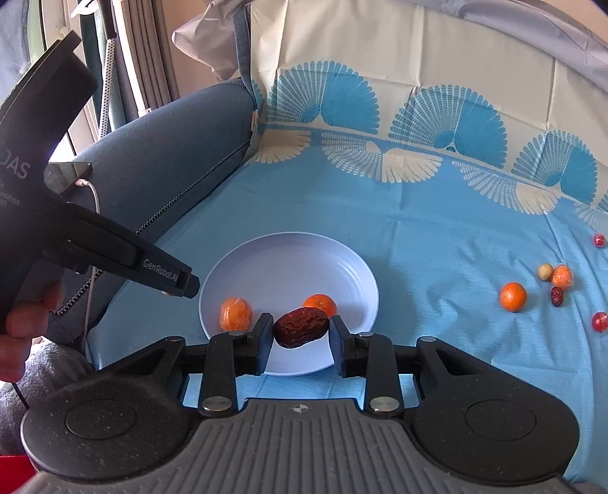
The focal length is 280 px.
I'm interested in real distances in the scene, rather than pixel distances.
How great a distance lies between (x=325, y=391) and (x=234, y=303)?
0.417 feet

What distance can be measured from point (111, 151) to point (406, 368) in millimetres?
451

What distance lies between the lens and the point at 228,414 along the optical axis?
55mm

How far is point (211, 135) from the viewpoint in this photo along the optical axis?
0.49 meters

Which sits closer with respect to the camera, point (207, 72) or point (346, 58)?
point (346, 58)

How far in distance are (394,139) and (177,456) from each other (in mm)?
639

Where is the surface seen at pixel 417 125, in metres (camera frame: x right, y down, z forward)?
(0.245, -0.275, 0.530)

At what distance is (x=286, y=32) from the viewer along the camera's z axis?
50.0cm

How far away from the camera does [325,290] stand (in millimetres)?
326

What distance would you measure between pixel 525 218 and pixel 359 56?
1.521ft

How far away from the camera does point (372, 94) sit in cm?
52.6

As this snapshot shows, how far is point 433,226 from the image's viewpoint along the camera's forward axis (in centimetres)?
40.6

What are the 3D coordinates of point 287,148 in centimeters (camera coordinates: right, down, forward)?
(-3.3, -24.0, 61.6)

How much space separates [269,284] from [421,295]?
0.600ft

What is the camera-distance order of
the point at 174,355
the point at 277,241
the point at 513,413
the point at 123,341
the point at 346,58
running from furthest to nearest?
the point at 346,58, the point at 277,241, the point at 123,341, the point at 174,355, the point at 513,413

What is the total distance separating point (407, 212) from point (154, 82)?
3.039 feet

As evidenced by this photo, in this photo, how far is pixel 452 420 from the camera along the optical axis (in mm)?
47

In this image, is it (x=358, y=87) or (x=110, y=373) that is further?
(x=358, y=87)

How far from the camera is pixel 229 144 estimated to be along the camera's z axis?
54.8 centimetres

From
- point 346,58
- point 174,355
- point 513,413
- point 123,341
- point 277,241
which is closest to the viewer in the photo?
point 513,413

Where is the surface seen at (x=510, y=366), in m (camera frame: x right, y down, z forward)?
(0.228, 0.123, 0.232)

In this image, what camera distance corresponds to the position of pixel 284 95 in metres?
0.58

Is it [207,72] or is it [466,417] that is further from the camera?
[207,72]
